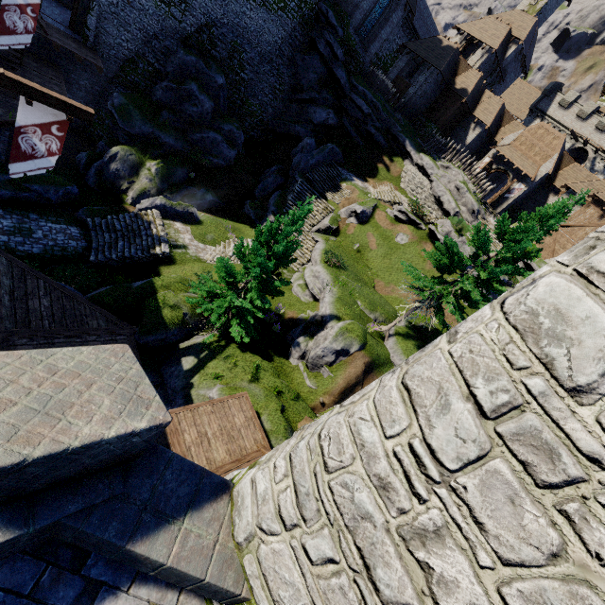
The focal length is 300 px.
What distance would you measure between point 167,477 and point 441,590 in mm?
2870

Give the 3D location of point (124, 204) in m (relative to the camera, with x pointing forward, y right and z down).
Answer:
(22.03, -12.98, -7.13)

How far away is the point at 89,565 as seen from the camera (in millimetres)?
3371

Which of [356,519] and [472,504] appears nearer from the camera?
[472,504]

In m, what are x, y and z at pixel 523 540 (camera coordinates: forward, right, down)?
(1.79, 1.30, 1.40)

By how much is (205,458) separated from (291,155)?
95.4 feet

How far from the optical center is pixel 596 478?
5.24 ft

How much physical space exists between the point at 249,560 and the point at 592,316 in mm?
3862

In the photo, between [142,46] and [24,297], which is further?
[142,46]

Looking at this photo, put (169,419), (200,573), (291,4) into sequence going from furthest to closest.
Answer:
1. (291,4)
2. (200,573)
3. (169,419)

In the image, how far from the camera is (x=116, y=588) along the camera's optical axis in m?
3.41

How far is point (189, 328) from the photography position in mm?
15234

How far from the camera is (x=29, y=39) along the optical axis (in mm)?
13398

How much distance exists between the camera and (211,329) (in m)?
16.1

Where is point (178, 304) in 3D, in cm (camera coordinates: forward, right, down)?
(1509, -620, 12)

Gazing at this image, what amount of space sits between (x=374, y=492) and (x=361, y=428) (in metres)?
0.48

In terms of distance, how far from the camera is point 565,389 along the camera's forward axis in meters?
1.69

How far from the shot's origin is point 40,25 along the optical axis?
59.8ft

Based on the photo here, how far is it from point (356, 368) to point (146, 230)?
51.0ft

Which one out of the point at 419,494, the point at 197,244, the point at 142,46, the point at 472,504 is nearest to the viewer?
the point at 472,504

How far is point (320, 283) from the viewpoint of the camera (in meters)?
18.6

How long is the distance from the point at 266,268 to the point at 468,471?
11459mm

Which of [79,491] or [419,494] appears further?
[79,491]
